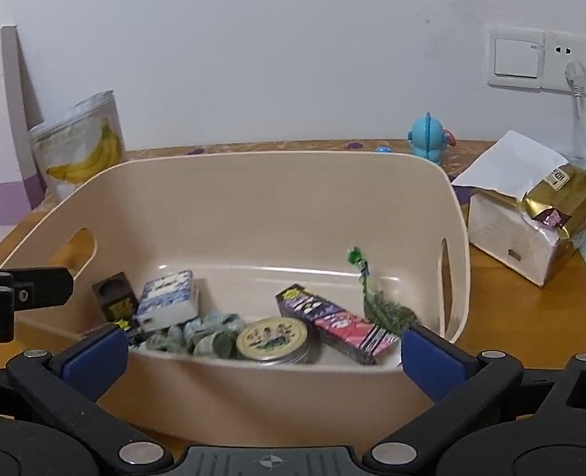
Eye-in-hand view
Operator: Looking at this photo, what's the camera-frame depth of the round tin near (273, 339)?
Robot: 30.1 centimetres
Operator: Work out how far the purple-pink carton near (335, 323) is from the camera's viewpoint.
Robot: 29.6 centimetres
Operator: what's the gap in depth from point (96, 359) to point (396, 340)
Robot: 16.7 centimetres
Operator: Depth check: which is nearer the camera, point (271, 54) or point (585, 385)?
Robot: point (585, 385)
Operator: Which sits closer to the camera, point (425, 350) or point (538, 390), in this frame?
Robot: point (538, 390)
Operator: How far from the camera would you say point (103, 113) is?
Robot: 49.5 centimetres
